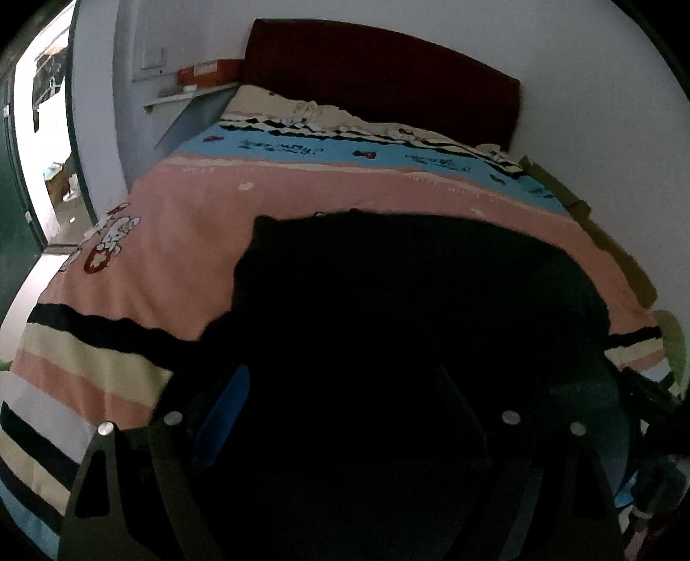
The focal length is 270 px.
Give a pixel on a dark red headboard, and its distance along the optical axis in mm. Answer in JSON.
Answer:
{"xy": [380, 82], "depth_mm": 936}

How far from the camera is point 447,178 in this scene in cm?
70.8

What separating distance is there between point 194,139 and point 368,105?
786 millimetres

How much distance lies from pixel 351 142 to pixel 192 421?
2.983 feet

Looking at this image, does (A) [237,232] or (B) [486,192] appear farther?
(B) [486,192]

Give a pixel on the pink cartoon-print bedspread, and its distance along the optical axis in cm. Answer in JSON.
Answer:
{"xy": [181, 233], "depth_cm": 33.9}

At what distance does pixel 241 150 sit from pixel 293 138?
200 millimetres

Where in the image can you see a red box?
(207, 74)

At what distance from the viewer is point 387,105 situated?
3.316 feet

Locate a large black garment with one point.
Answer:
[410, 294]

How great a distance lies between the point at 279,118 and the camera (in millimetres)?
872

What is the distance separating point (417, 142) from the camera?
0.926 meters

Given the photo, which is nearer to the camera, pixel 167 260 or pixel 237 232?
pixel 167 260

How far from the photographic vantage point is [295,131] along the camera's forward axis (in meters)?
0.804

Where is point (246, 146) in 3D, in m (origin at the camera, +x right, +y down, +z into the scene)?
(-0.283, -0.435, 0.672)

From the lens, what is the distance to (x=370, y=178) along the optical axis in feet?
1.949

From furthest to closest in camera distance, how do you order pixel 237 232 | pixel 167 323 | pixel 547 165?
pixel 547 165 → pixel 237 232 → pixel 167 323

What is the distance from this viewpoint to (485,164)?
91.4 cm

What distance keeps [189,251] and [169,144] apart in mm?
938

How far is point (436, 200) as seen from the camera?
1.888 ft

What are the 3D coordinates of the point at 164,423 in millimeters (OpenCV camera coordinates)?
(-54, 41, 60)

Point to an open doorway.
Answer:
(39, 143)
